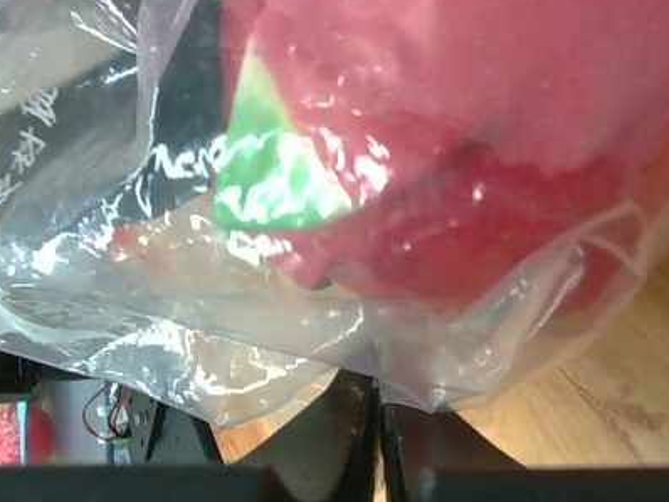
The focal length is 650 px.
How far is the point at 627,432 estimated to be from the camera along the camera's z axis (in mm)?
142

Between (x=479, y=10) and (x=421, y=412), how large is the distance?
0.059 metres

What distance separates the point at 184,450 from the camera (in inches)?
15.83

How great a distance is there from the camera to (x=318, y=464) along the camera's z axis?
0.079 m

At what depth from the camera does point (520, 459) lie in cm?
17.1

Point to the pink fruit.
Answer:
(526, 41)

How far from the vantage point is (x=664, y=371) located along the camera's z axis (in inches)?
5.32

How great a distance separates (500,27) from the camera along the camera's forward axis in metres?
0.074

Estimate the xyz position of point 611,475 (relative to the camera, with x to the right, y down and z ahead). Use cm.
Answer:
(1.4, 1.2, 3.2)

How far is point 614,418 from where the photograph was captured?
0.146 metres

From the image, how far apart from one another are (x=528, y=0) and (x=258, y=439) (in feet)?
0.924

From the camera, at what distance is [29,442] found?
0.718 metres

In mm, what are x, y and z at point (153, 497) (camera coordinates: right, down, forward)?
(-9, 13, 33)

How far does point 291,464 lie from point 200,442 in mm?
319
